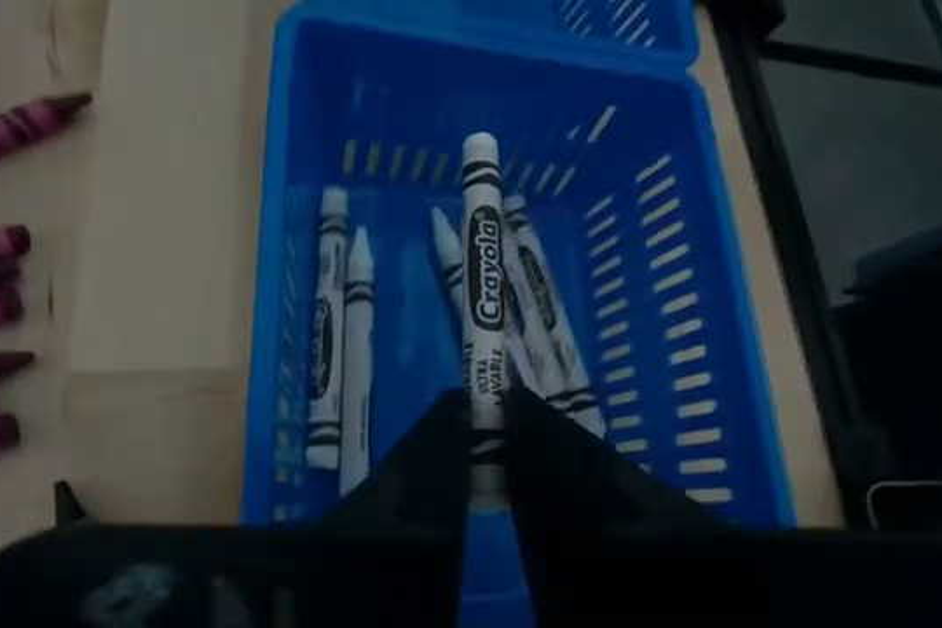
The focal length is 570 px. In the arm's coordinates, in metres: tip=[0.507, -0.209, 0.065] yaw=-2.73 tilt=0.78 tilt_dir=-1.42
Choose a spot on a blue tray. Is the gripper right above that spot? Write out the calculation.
Blue tray: pixel (627, 262)
Where the gripper would land: (424, 462)
Gap right in the image: about 0.055 m
Gap up in the image: about 0.057 m
Image right, in the arm's axes = (cos(yaw), sin(yaw)) = (cos(-2.73), sin(-2.73)) = (-0.916, -0.400)
Image up, in the arm's axes = (-sin(yaw), cos(yaw)) = (0.400, -0.916)
Move = gap right * image right + gap up * image up = 0.055 * (-0.916, -0.400) + 0.057 * (0.400, -0.916) = (-0.028, -0.074) m
New position = tip + move = (0.507, -0.209) + (-0.028, -0.074) = (0.479, -0.283) m
Distance to move = sqrt((-0.028)^2 + (-0.074)^2) = 0.079 m
Lined up (within 0.02 m)? 0.079 >= 0.02, so no
